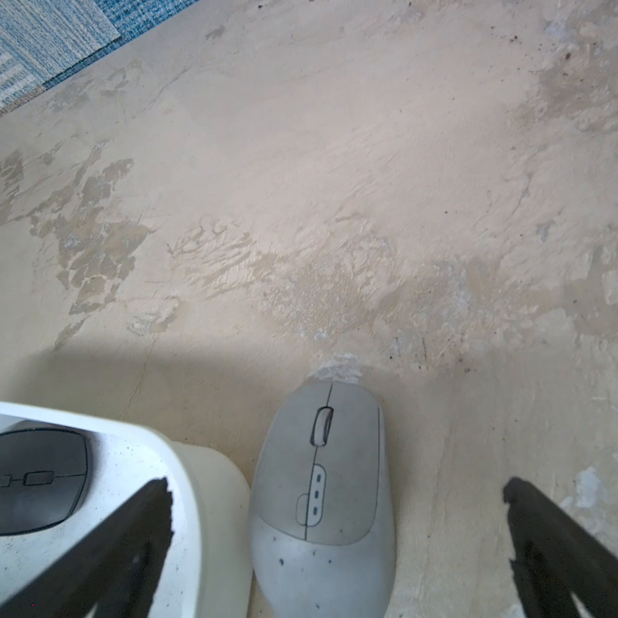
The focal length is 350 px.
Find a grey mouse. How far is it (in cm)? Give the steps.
Location: (322, 481)
Endpoints: (251, 500), (391, 500)
Size in the image = 391 - 251 = 140 px
True size ≈ 6.3 cm
Distance = focal length * true size / size in the image = 350 * 6.3 / 140 = 15.8 cm
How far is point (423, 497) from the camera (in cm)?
17.1
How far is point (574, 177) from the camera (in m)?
0.199
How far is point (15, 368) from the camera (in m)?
0.292
